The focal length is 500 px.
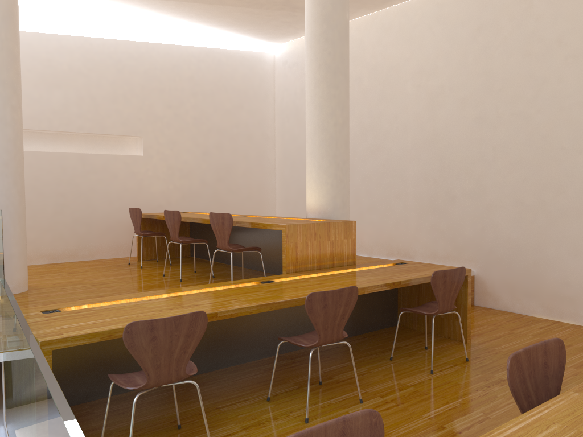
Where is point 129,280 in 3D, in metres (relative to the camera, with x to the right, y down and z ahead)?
(-1.61, 0.61, 5.01)

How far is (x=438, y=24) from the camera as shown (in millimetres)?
5709

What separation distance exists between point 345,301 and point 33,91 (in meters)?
5.11

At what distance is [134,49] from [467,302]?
5.37 metres

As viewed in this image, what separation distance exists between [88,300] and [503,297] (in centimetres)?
406

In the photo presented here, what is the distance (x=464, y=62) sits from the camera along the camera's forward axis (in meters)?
5.46

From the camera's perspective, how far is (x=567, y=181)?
4.65m

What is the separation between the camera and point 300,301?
3.01 metres

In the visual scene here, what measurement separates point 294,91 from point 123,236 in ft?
11.0

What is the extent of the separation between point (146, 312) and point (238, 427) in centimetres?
77

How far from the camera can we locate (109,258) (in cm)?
670

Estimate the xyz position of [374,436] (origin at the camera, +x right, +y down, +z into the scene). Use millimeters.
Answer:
(204, 531, 1232)

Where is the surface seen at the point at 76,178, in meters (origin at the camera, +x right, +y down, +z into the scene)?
(-2.74, -0.51, 6.41)

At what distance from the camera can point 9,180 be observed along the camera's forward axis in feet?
14.1

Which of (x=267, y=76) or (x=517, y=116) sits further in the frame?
(x=267, y=76)

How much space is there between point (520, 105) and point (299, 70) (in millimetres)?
3640

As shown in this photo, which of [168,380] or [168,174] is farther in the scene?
[168,174]

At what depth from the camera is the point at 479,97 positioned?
533cm

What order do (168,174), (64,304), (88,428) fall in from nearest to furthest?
(88,428)
(64,304)
(168,174)

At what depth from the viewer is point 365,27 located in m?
6.59

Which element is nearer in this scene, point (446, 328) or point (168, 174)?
point (446, 328)

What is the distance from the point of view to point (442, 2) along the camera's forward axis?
223 inches

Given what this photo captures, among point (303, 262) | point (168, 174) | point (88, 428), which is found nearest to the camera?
point (88, 428)
